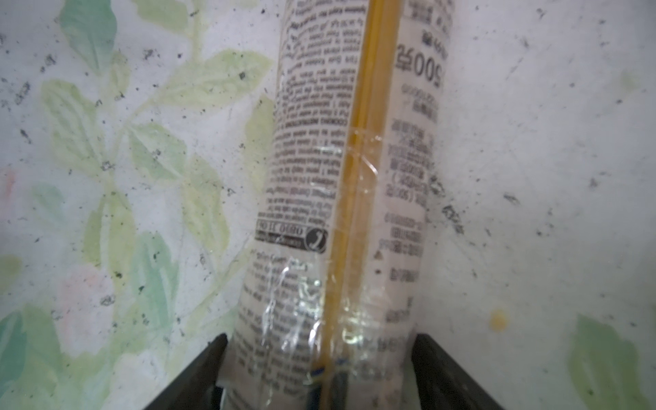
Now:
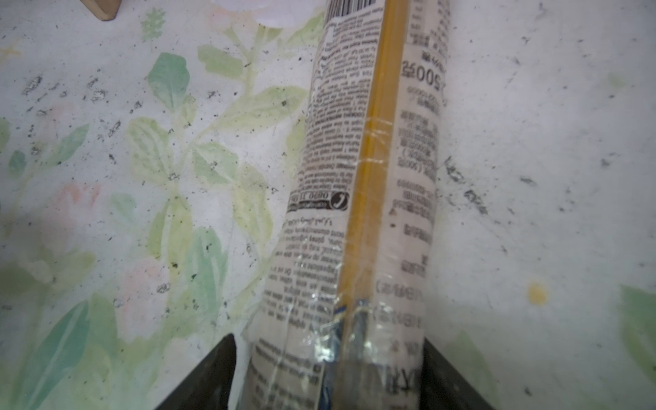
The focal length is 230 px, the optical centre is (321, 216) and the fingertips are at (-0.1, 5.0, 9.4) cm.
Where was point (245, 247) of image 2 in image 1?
[198, 257]
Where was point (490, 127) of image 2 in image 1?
[482, 129]
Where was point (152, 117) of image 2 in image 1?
[71, 80]
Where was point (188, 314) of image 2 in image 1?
[138, 330]
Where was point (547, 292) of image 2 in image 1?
[508, 319]
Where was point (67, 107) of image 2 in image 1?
out of view
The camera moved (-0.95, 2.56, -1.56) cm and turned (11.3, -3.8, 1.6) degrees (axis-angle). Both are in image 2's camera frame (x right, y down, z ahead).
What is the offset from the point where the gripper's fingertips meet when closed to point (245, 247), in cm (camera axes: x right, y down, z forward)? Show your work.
Same point in image 1: (198, 257)
Lens distortion: small
With the camera's turn undone = (198, 257) rotated by (-11.3, 3.8, -1.6) degrees = (212, 307)
Shift in y = 307 − 247 = 60 px
Pixels from centre = 307 − 216 = 91 px
Depth = (focal length × move down − pixels from centre × move ahead) ÷ shift = (230 × 2.56 − 91 × (-1.56)) ÷ 60 = (588.8 − (-141.96)) ÷ 60 = 730.76 ÷ 60 = 12.2 cm
Right of the camera ≈ -4.1 cm
Down from the camera ≈ 1.5 cm
From the fingertips = (right, down, depth) − fingertips = (-4.1, 1.5, 12.2) − (-0.1, 5.0, 9.4) = (-4.0, -3.5, 2.8) cm
Is that point where the fingertips would close? no
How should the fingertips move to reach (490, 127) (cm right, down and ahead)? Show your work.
Same point in image 1: (482, 129)
Lens distortion: small
With the camera's turn undone = (482, 129) rotated by (-11.3, 3.8, -1.6) degrees = (494, 170)
Shift in y = 170 − 127 = 43 px
Pixels from centre = 170 − 216 = -46 px
Depth = (focal length × move down − pixels from centre × move ahead) ÷ shift = (230 × 2.56 − (-46) × (-1.56)) ÷ 43 = (588.8 − 71.76) ÷ 43 = 517.04 ÷ 43 = 12.0 cm
Right of the camera ≈ 8.8 cm
Down from the camera ≈ -4.4 cm
From the fingertips = (right, down, depth) − fingertips = (8.8, -4.4, 12.0) − (-0.1, 5.0, 9.4) = (8.9, -9.4, 2.6) cm
Is that point where the fingertips would close? no
